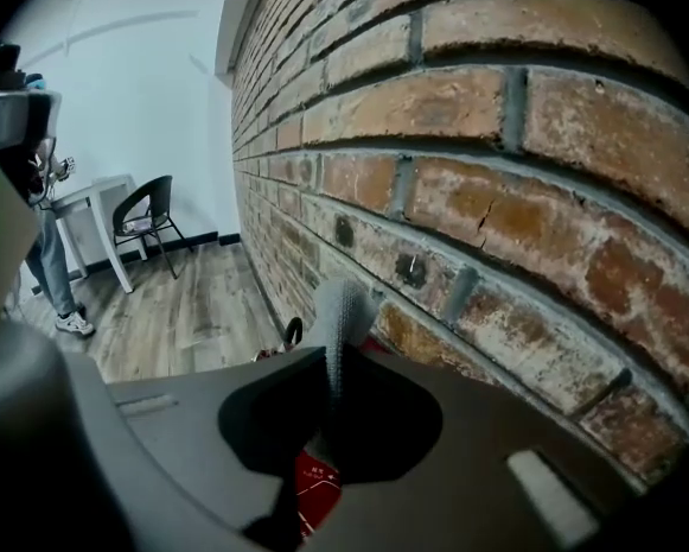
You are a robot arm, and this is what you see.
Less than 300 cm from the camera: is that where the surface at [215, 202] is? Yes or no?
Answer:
Yes
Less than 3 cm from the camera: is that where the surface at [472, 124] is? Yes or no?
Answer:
No
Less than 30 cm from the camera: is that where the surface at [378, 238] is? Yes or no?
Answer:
Yes
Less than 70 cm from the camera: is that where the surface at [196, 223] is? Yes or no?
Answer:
No
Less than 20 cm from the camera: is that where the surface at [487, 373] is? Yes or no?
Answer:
Yes
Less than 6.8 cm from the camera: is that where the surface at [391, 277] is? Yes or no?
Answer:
No
